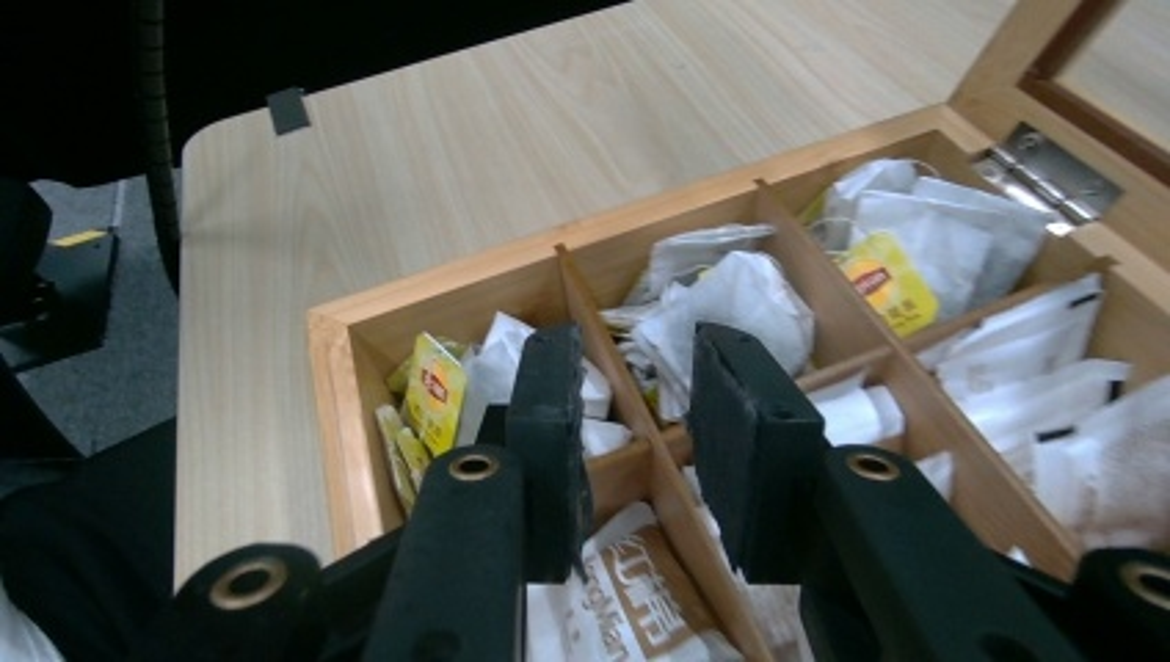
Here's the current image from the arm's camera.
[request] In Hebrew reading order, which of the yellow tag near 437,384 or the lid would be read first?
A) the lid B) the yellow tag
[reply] A) the lid
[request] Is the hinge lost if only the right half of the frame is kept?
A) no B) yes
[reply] A) no
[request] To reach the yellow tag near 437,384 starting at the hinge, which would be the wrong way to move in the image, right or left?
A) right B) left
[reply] A) right
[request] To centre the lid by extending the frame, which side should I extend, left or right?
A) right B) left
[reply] A) right
